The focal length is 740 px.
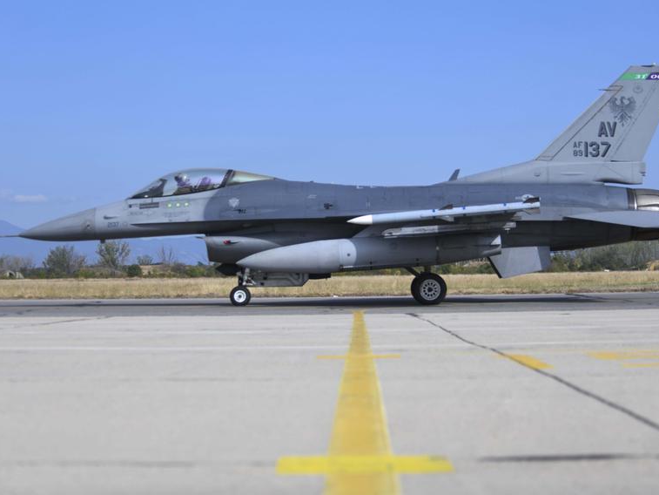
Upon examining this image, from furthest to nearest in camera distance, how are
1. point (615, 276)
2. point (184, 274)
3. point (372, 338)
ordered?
1. point (184, 274)
2. point (615, 276)
3. point (372, 338)

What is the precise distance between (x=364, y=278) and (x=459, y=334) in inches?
1059

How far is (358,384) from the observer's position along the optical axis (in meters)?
5.39

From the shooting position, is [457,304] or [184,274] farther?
[184,274]

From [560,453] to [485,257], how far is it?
569 inches

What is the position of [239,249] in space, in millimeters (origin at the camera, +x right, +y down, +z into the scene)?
(-2163, 53, 17851)

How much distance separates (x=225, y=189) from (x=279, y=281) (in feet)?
8.63

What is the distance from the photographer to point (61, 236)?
18529 mm

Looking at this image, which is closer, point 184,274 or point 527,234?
point 527,234

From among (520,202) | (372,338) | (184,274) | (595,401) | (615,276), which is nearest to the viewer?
(595,401)

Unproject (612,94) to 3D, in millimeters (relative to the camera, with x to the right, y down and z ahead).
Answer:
(7227, -3904, 18627)

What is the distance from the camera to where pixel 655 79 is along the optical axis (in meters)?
18.6

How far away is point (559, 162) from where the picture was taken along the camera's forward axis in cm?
1859

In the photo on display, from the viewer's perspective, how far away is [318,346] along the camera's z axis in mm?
7882

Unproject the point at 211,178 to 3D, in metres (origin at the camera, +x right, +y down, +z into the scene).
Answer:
(-2.90, -1.71, 18.26)

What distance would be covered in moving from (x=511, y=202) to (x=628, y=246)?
5685 centimetres

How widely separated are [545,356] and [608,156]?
13.5 metres

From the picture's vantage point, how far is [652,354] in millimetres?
6744

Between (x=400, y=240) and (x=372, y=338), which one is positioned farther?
(x=400, y=240)

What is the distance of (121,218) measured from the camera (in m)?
18.3

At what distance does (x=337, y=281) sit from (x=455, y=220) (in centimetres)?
1651

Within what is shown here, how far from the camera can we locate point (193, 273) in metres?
54.0

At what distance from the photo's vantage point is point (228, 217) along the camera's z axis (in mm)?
17844
